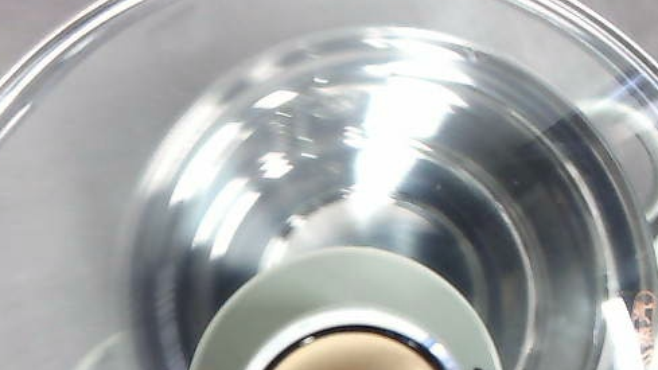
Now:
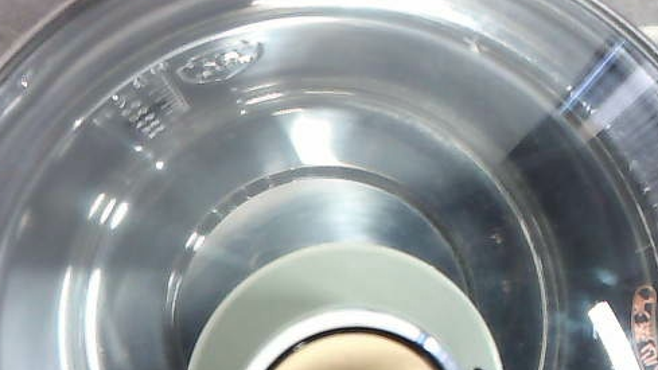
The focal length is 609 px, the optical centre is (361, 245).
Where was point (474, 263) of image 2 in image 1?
[483, 264]
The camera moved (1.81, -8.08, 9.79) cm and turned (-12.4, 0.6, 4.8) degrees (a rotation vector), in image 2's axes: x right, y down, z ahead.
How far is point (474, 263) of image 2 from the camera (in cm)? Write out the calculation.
Same point in image 1: (483, 264)
Lens distortion: small
Corrected for the turn = (483, 264) rotated by (12.4, -0.6, -4.8) degrees = (474, 121)
Parallax in y = 121 − 263 = -142 px
Pixels from centre = 121 − 245 = -124 px
Depth = (focal length × move down − pixels from centre × move ahead) ÷ parallax = (609 × (-8.08) − (-124) × 9.79) ÷ (-142) = (-4920.72 − (-1213.96)) ÷ (-142) = -3706.76 ÷ (-142) = 26.1 cm
